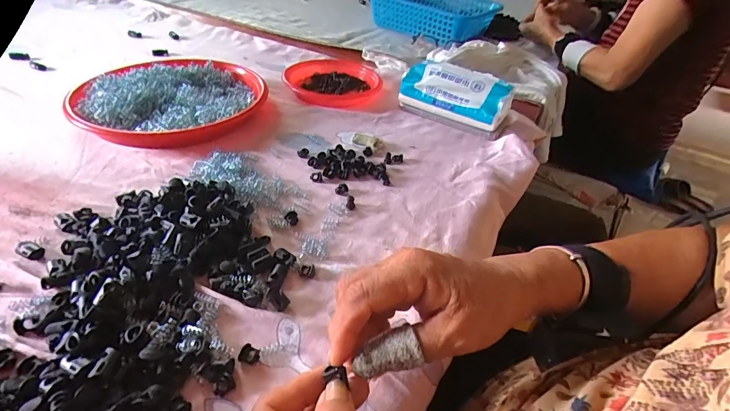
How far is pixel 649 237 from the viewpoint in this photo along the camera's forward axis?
310 millimetres

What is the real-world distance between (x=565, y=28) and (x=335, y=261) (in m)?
1.309

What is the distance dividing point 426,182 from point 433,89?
0.716ft

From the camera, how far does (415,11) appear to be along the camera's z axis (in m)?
1.005

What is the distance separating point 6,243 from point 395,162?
402 millimetres

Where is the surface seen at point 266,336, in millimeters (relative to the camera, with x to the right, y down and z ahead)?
(-74, 99, 289)

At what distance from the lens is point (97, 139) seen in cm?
47.0

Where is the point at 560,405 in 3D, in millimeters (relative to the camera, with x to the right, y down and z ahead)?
(119, 121, 232)

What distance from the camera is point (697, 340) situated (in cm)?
22.0

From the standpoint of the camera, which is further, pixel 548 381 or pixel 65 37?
pixel 65 37

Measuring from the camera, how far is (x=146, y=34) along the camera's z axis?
31.80 inches

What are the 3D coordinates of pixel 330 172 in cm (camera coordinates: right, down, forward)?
(-4.1, -4.0, 46.1)

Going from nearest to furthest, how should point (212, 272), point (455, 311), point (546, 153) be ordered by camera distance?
point (455, 311) < point (212, 272) < point (546, 153)

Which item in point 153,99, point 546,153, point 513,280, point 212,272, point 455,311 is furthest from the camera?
point 546,153

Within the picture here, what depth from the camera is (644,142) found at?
3.331ft

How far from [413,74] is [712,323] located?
495mm

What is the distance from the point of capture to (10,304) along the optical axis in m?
0.291

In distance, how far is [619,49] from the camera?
0.754m

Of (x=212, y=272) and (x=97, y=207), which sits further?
(x=97, y=207)

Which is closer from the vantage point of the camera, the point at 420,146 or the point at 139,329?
the point at 139,329

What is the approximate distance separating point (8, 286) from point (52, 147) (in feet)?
0.738

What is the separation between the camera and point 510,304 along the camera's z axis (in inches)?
9.50

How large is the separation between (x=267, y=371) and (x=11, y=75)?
0.687 m
